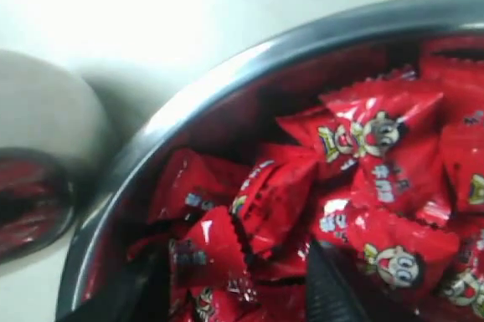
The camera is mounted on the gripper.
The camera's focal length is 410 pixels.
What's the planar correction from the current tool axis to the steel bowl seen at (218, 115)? Left 0.5 cm and up 4.3 cm.
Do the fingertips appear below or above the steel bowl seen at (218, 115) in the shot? Below.
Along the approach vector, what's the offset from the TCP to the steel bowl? 1.1 cm.
